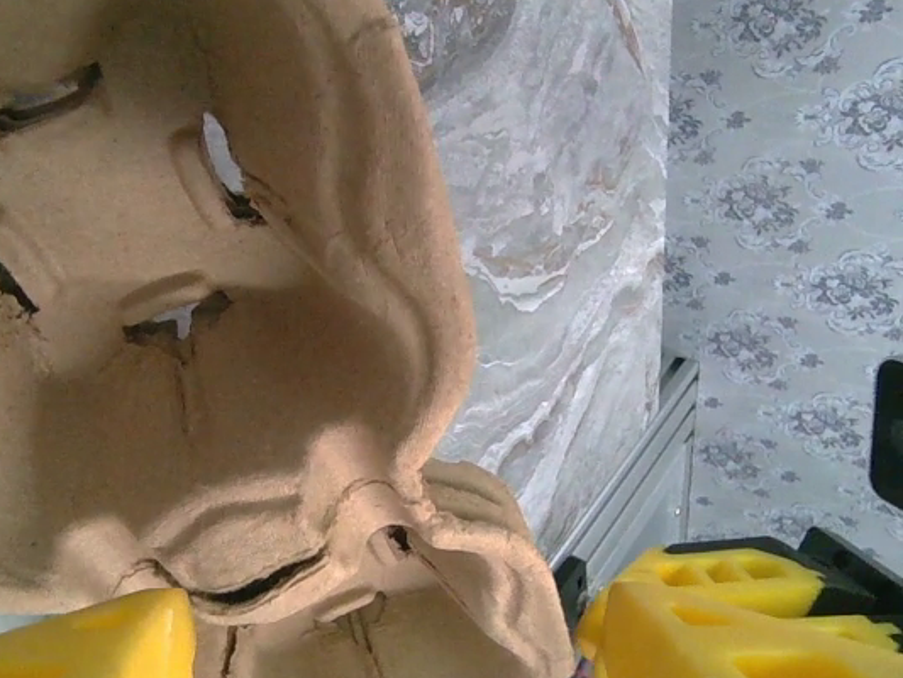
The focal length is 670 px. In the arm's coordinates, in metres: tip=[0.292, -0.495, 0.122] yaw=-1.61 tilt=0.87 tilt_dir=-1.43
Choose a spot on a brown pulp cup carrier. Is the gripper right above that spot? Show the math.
Brown pulp cup carrier: at (75, 497)
Spot straight below the gripper: (232, 529)
Gap right in the image: about -0.019 m
Gap up in the image: about 0.008 m
Image right, in the arm's axes = (cos(yaw), sin(yaw)) = (cos(-1.61), sin(-1.61)) = (-0.039, -0.999)
Image up, in the arm's axes = (-sin(yaw), cos(yaw)) = (0.999, -0.039)
Move = gap right * image right + gap up * image up = -0.019 * (-0.039, -0.999) + 0.008 * (0.999, -0.039) = (0.009, 0.019) m
New position = tip + move = (0.292, -0.495) + (0.009, 0.019) = (0.301, -0.476) m
Length of the move = sqrt(0.009^2 + 0.019^2) = 0.021 m
Lined up (within 0.02 m)? 0.021 >= 0.02, so no
